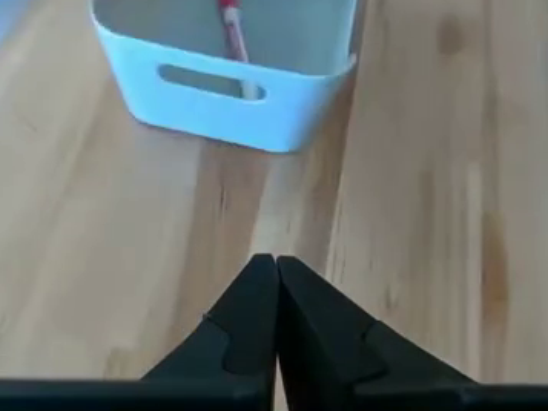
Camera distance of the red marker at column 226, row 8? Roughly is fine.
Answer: 14 inches
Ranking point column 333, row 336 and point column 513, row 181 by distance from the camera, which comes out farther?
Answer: point column 513, row 181
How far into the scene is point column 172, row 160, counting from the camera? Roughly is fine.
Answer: 12 inches
